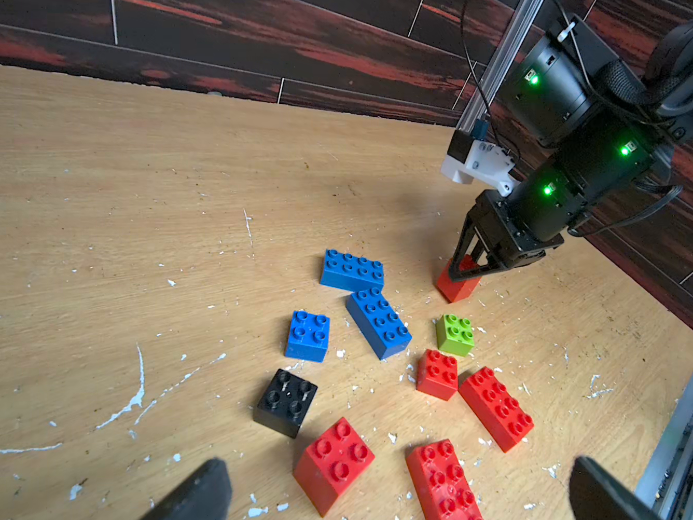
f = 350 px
Give the depth of the table located at (x=390, y=210) relative to the camera. -> Approximately 0.494 meters.
How long is it, the red square located at (x=334, y=462)? -> Approximately 0.047 meters.
Give me the range from the camera to the red square located at (x=334, y=462). -> Approximately 0.204 meters.
